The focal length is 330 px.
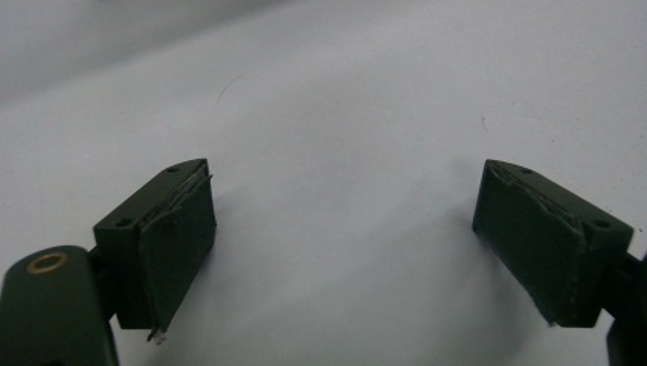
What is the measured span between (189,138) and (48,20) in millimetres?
91

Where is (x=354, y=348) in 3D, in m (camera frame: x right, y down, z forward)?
(0.009, 0.045, 0.090)

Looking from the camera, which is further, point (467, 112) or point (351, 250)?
point (467, 112)

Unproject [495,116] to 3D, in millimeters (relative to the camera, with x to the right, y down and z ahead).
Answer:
(65, -25, 124)

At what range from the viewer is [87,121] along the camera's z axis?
0.120 meters

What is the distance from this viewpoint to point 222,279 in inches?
3.84

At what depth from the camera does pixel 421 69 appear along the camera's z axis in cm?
13.3

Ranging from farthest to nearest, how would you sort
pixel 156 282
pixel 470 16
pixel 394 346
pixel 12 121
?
pixel 470 16 > pixel 12 121 > pixel 394 346 > pixel 156 282

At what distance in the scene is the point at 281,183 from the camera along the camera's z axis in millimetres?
111

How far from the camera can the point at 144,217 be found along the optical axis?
0.062 m

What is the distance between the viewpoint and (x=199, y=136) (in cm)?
11.8

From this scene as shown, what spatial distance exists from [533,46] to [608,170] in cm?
6.0

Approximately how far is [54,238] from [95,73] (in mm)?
67

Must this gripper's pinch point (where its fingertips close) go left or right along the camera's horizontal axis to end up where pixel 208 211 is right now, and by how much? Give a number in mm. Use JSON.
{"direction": "left", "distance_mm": 41}

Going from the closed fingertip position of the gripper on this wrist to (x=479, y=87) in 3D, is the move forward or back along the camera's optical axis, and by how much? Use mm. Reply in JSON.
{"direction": "forward", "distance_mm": 18}

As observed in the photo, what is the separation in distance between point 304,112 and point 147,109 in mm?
59

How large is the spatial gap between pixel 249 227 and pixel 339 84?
65mm

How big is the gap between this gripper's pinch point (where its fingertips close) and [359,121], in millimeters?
27

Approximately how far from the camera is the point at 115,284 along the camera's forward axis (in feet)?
0.199

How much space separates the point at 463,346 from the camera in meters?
0.091

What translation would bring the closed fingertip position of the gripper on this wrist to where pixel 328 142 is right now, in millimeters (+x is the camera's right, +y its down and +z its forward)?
(-8, -16, 7)

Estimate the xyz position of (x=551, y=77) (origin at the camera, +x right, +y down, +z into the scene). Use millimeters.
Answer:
(92, -43, 133)

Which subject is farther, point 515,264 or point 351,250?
point 351,250

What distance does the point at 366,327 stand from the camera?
0.093 m

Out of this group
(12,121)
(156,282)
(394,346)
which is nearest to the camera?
(156,282)

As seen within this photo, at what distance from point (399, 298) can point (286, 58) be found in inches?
3.92

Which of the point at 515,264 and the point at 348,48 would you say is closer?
the point at 515,264
